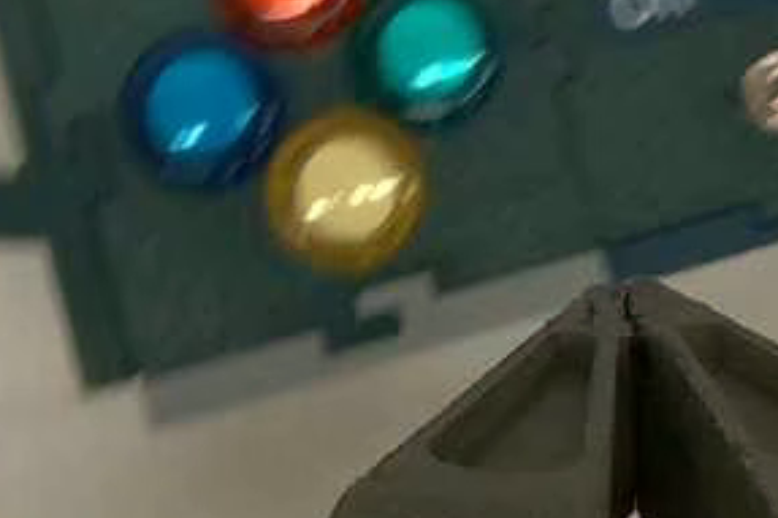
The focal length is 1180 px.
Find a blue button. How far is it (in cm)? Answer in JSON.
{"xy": [201, 93], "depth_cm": 23.2}
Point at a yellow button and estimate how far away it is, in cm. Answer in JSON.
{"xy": [345, 166], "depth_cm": 23.8}
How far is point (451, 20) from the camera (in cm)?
24.4
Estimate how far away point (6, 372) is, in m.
0.308
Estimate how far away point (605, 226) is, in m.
0.256
